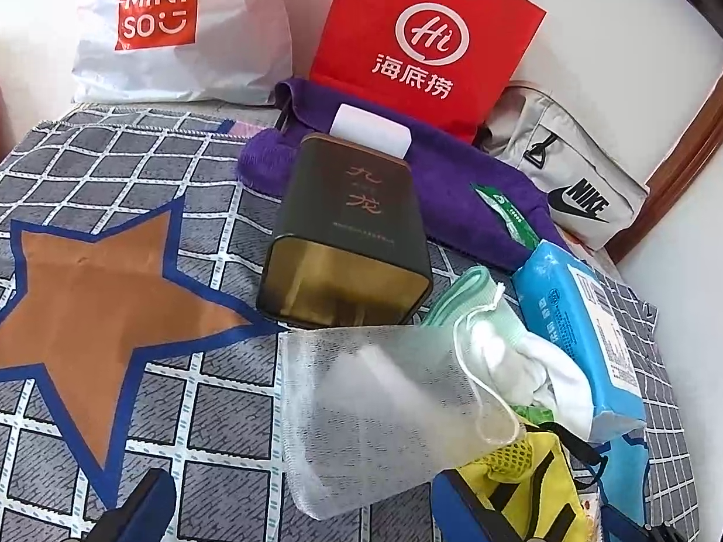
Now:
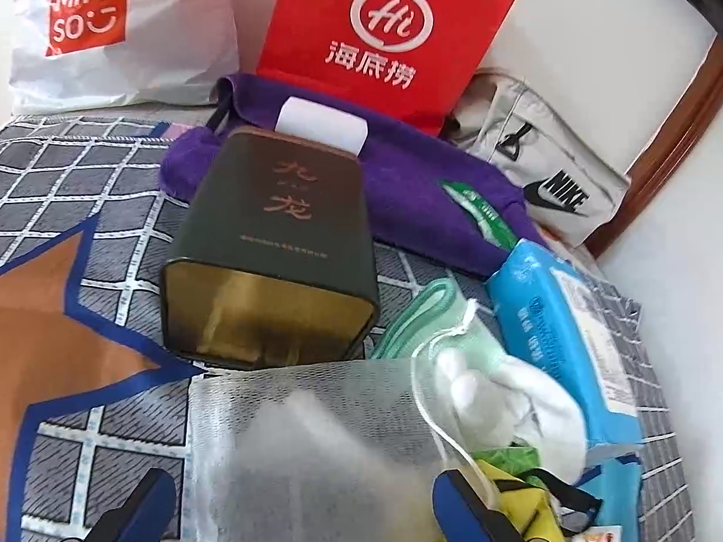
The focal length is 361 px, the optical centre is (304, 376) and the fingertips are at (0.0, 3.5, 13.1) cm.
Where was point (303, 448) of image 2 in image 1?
[371, 390]
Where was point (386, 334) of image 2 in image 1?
[432, 310]
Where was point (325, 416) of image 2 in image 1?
[389, 365]
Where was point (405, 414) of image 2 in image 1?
[450, 369]
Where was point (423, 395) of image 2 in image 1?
[463, 355]
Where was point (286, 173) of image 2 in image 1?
[357, 176]
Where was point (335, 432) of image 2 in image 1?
[396, 379]
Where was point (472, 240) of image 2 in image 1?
[501, 239]
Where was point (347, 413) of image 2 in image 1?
[406, 365]
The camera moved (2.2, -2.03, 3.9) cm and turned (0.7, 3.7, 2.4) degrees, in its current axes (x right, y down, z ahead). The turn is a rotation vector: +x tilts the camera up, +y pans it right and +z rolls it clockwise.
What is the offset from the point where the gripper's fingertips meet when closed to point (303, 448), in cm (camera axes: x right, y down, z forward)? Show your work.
Match in image 1: (371, 390)
Lens distortion: small
Without the rotation = (371, 390) rotated by (-0.7, -3.7, -2.4) degrees = (348, 392)
Disparity in y = 392 − 448 = -56 px
Pixels from centre = 392 − 376 = 16 px
Depth = (focal length × move down − pixels from centre × move ahead) ÷ disparity = (361 × (-2.03) − 16 × 3.9) ÷ (-56) = (-732.83 − 62.4) ÷ (-56) = -795.23 ÷ (-56) = 14.2 cm
Right of the camera = (x − centre x) × depth ÷ focal length = (303 − 304) × 14.2 ÷ 361 = 0.0 cm
Down from the camera = (y − centre y) × depth ÷ focal length = (448 − 376) × 14.2 ÷ 361 = 2.8 cm
Offset = (right, down, depth) − fingertips = (0.0, 2.8, 14.2) − (0.0, 3.5, 13.1) = (0.0, -0.7, 1.1) cm
Would closing now pinch that exact spot? maybe
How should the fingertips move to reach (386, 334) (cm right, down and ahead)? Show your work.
Match in image 1: (432, 310)
Lens distortion: too large to triangulate
Depth by eye ≈ 16.4 cm
Right of the camera = (x − centre x) × depth ÷ focal length = (386 − 304) × 16.4 ÷ 361 = 3.7 cm
Down from the camera = (y − centre y) × depth ÷ focal length = (334 − 376) × 16.4 ÷ 361 = -1.9 cm
Offset = (right, down, depth) − fingertips = (3.7, -1.9, 16.4) − (0.0, 3.5, 13.1) = (3.7, -5.4, 3.3) cm
Would closing now pinch that exact spot? no
